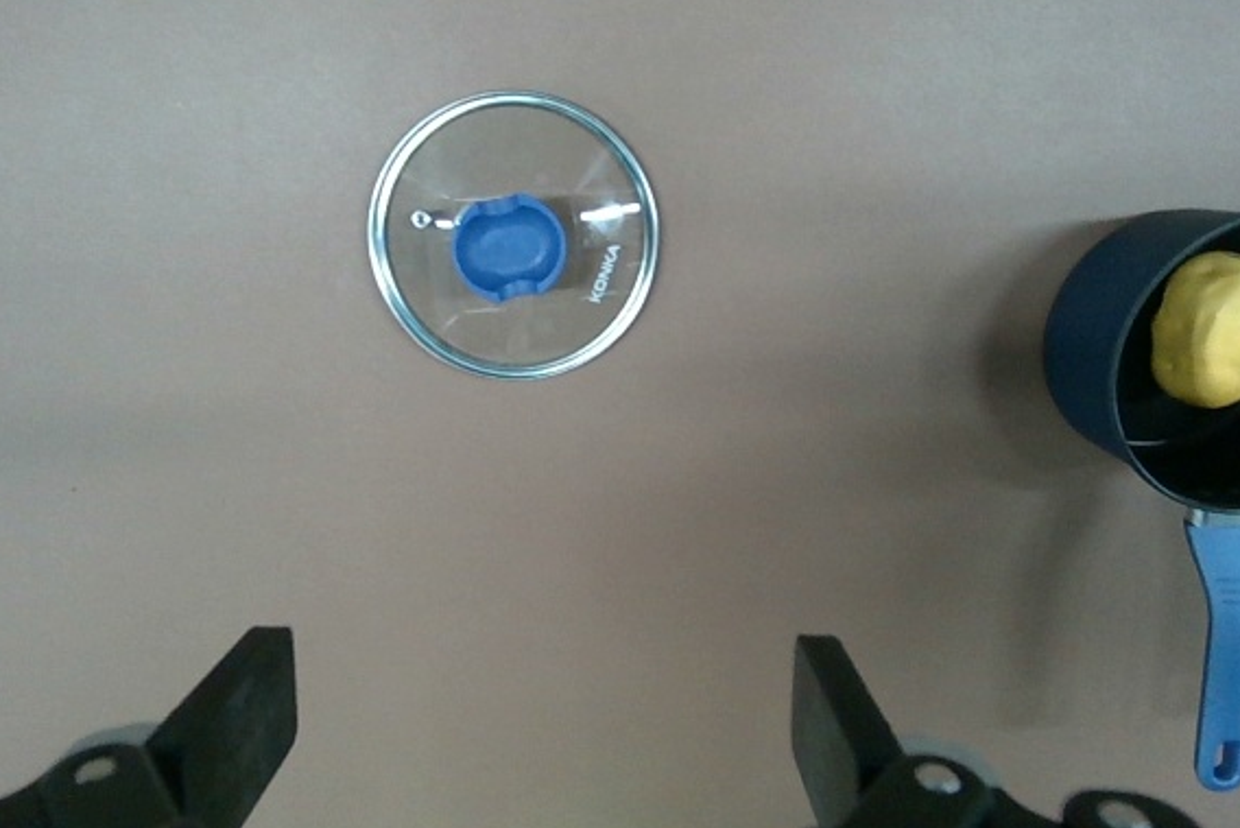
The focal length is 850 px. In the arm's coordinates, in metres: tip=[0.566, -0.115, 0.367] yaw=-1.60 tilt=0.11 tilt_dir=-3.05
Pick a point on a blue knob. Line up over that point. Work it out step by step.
Blue knob: at (511, 239)
Spot straight below the gripper: (573, 345)
Error right in the picture ≈ -0.031 m
Error up in the picture ≈ 0.069 m
Picture right, in the arm's axes = (cos(yaw), sin(yaw)) = (cos(-1.60), sin(-1.60)) = (-0.029, -1.000)
Picture up, in the arm's axes = (-sin(yaw), cos(yaw)) = (1.000, -0.029)
Move = error right × picture right + error up × picture up = -0.031 × (-0.029, -1.000) + 0.069 × (1.000, -0.029) = (0.070, 0.029) m
Target = tip + move = (0.566, -0.115) + (0.070, 0.029) = (0.636, -0.086) m
Distance to move = √(0.070² + 0.029²) = 0.076 m
Lined up to begin with (within 0.02 m)? 0.076 ≥ 0.02, so no
